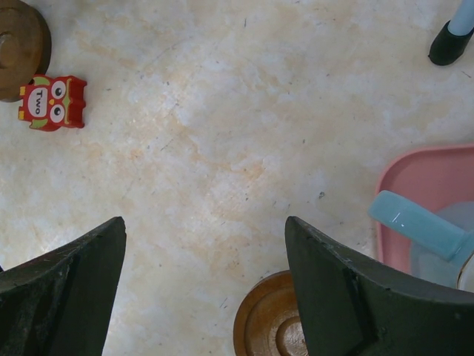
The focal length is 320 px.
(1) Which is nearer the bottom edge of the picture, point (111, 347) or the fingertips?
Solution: Point (111, 347) is closer to the bottom edge than the fingertips.
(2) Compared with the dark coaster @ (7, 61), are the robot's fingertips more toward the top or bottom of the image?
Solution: The robot's fingertips are nearer the bottom of the image than the dark coaster @ (7, 61).
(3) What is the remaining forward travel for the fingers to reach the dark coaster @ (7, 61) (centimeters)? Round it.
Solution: 24 centimeters forward.
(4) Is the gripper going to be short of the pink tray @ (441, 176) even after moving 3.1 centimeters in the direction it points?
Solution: yes
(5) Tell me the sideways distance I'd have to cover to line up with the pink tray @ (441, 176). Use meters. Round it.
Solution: Best guess: 0.16 meters right.
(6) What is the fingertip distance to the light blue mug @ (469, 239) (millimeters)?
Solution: It measures 111 millimeters.
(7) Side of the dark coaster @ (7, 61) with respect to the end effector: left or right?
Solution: Left.
